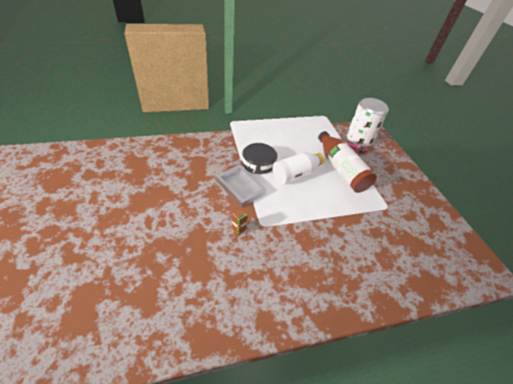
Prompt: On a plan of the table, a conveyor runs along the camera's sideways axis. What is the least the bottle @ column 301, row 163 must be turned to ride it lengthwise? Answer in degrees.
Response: 30 degrees

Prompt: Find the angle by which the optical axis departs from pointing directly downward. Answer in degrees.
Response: 43 degrees

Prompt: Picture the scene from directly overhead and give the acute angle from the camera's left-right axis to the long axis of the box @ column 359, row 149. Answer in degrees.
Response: 19 degrees

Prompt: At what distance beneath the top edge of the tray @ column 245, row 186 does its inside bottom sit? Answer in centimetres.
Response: 1.0 centimetres

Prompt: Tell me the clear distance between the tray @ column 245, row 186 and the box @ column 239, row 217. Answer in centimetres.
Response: 4.2 centimetres

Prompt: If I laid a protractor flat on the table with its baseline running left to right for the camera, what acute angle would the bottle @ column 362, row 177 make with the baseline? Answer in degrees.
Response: 68 degrees

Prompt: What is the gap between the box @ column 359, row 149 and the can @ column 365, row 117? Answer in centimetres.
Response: 1.7 centimetres

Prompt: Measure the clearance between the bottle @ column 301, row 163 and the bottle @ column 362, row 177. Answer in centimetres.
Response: 2.0 centimetres

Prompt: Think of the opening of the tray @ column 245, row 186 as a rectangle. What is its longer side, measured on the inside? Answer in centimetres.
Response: 8.3 centimetres

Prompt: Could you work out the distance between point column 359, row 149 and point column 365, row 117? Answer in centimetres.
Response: 8.3 centimetres

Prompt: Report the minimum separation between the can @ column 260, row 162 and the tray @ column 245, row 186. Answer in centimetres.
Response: 1.0 centimetres

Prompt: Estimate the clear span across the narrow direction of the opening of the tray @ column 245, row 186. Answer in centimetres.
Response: 5.3 centimetres

